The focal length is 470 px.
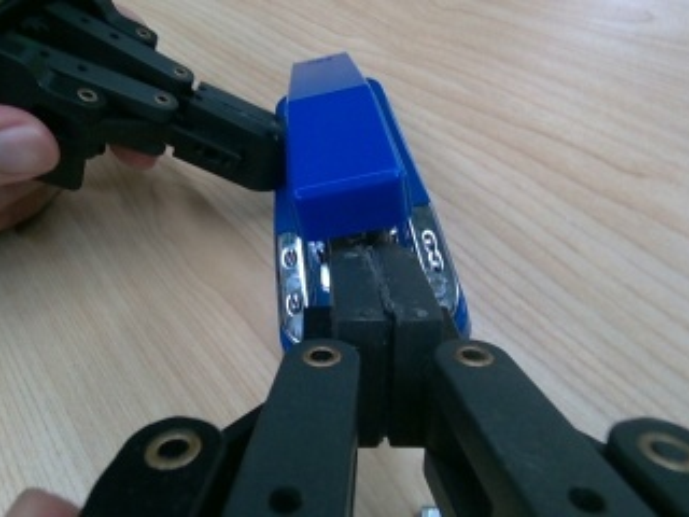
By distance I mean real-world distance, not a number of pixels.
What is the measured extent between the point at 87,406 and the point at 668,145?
225mm

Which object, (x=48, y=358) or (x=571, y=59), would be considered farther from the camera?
(x=571, y=59)

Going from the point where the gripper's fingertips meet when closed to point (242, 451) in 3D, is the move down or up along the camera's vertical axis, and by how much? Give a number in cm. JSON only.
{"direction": "down", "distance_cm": 2.0}

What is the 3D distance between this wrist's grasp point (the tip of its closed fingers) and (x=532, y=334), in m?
0.061

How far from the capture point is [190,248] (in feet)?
0.590

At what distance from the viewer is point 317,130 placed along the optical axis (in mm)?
121

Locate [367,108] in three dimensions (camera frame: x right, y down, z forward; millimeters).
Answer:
(6, -40, 124)

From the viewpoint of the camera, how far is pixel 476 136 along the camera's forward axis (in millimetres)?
193

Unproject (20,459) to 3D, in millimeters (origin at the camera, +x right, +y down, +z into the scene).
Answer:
(-100, 62, 141)

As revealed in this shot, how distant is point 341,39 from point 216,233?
0.441 feet

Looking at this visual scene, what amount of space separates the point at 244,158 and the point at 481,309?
92 mm

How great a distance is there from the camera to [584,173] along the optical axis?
17.5 cm

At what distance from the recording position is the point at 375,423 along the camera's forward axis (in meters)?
0.080

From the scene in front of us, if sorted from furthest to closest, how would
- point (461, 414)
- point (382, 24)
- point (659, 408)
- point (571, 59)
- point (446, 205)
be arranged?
point (382, 24), point (571, 59), point (446, 205), point (659, 408), point (461, 414)

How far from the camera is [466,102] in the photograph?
20.6cm

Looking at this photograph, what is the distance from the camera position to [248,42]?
26.1 cm

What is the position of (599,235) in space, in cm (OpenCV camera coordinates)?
(8.6, -0.8, 15.9)

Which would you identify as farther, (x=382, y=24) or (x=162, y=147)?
(x=382, y=24)

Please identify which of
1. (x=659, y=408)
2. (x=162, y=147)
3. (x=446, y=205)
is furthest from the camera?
(x=446, y=205)

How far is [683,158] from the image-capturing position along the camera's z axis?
0.173 meters

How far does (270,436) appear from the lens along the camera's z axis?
5.5 cm

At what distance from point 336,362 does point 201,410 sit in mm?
90

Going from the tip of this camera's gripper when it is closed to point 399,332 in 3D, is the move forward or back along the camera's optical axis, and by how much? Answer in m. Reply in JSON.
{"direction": "back", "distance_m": 0.036}

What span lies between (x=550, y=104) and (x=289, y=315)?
14.8 centimetres

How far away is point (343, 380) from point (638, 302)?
119 millimetres

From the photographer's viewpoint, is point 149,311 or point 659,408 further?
point 149,311

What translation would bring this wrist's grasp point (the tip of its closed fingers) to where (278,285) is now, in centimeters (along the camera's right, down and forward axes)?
(-2.6, 0.2, 3.1)
